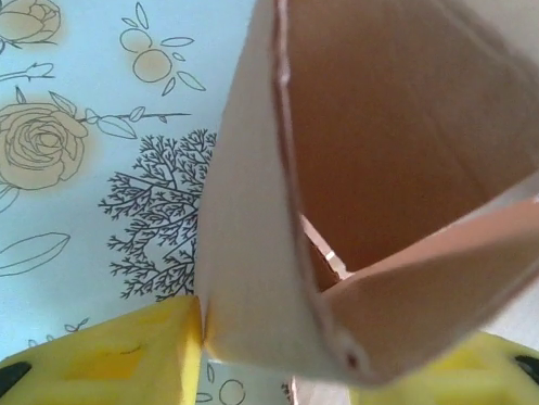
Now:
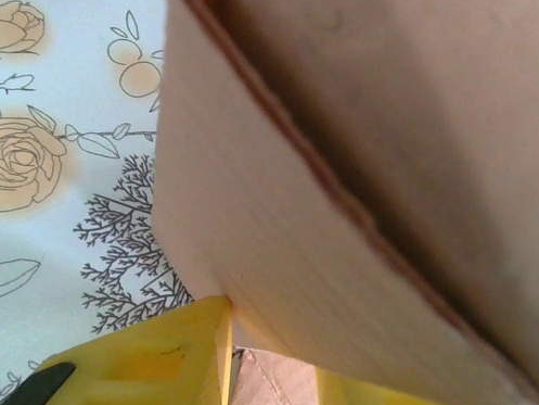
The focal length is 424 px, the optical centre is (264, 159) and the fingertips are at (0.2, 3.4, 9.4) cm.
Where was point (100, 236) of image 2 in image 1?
[123, 210]
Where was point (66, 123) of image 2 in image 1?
[86, 107]
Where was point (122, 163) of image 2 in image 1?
[139, 143]
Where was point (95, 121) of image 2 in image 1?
[113, 104]
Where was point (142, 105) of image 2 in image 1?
[155, 90]
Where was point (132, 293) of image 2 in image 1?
[156, 261]
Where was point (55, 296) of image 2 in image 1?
[85, 266]
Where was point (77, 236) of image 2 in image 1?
[102, 210]
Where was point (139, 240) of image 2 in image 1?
[159, 213]
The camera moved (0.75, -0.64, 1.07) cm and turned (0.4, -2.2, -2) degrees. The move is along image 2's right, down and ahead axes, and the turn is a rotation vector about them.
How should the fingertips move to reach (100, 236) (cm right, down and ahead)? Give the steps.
Same point in image 1: (123, 210)
Lens distortion: small
Without the rotation = (123, 210) rotated by (-0.4, 2.2, 2) degrees = (139, 208)
Parallax in x = 139 - 100 = 39 px
Pixels from centre = 139 - 264 = -125 px
Depth = (focal length * move right - pixels from centre * move ahead) / parallax = (424 * 0.75 - (-125) * 1.07) / 39 = (318 - (-133.75)) / 39 = 451.75 / 39 = 11.6 cm
Right of the camera = (x - centre x) * depth / focal length = (100 - 264) * 11.6 / 424 = -4.5 cm
Down from the camera = (y - centre y) * depth / focal length = (236 - 159) * 11.6 / 424 = 2.1 cm
Offset = (right, down, depth) - fingertips = (-4.5, 2.1, 11.6) - (0.2, 3.4, 9.4) = (-4.7, -1.3, 2.2) cm
Is that point where the fingertips would close? no
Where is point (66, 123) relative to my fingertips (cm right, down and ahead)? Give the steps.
Same point in image 1: (86, 107)
Lens distortion: small
Without the rotation = (86, 107) rotated by (-0.4, 2.2, 2) degrees = (107, 105)
Parallax in x = 107 - 66 = 41 px
Pixels from centre = 107 - 264 = -157 px
Depth = (focal length * move right - pixels from centre * move ahead) / parallax = (424 * 0.75 - (-157) * 1.07) / 41 = (318 - (-167.99)) / 41 = 485.99 / 41 = 11.9 cm
Right of the camera = (x - centre x) * depth / focal length = (66 - 264) * 11.9 / 424 = -5.6 cm
Down from the camera = (y - centre y) * depth / focal length = (123 - 159) * 11.9 / 424 = -1.0 cm
Offset = (right, down, depth) - fingertips = (-5.6, -1.0, 11.9) - (0.2, 3.4, 9.4) = (-5.8, -4.4, 2.5) cm
Is that point where the fingertips would close? no
